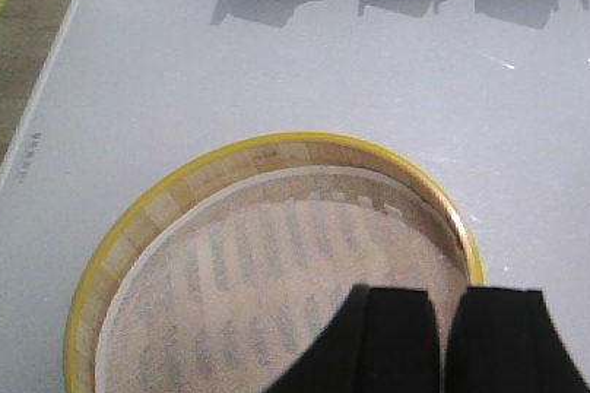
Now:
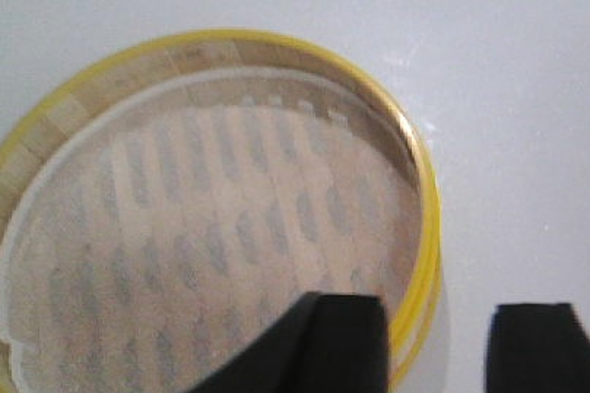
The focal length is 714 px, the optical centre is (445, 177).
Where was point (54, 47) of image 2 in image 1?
[146, 150]
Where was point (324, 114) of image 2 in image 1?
[382, 207]
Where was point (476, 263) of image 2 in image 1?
hidden
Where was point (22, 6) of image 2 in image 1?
[120, 115]
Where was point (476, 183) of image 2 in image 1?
[519, 268]
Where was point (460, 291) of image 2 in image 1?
hidden
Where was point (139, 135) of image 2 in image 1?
[220, 227]
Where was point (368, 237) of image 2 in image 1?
hidden
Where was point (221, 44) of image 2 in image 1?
[293, 147]
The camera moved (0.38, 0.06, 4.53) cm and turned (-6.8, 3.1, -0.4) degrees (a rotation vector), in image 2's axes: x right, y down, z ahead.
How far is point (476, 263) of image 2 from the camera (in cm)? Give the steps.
In image 1: hidden, so can't triangulate
Estimated depth ~ 38.5 cm
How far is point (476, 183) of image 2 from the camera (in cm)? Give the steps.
In image 1: (519, 268)
Lens distortion: small
Without the rotation = (519, 268) rotated by (6.8, -3.1, 0.4) degrees = (479, 183)
Shift in x = 479 - 476 = 3 px, too small to triangulate
Estimated depth ~ 40.6 cm
